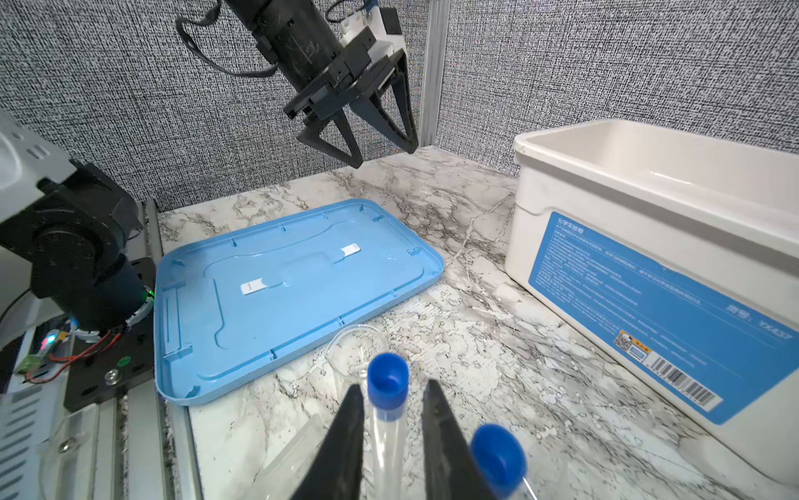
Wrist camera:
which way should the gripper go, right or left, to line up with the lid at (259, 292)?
left
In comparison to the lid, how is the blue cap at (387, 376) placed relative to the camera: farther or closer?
closer
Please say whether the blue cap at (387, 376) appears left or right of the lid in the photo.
right
